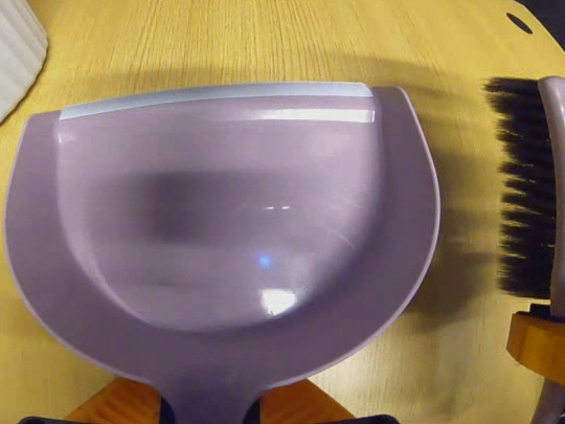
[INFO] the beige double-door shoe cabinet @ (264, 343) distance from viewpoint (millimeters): not found
[INFO] lens-to-spot at pixel (107, 308) distance (millimeters): 111
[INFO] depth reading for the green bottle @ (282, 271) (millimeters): no green bottle in this image
[INFO] pixel of the pale lilac dustpan: (223, 218)
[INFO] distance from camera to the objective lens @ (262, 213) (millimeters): objective lens not found
